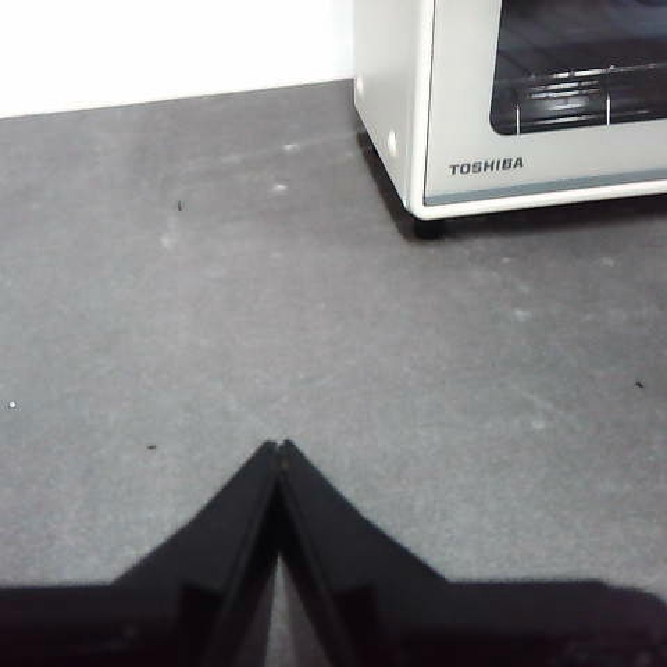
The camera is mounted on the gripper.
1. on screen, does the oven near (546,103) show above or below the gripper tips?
Above.
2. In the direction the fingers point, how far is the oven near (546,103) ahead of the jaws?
0.249 m.
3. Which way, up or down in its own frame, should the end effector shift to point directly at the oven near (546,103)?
Up.
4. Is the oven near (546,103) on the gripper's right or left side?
Right.
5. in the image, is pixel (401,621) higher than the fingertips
No.
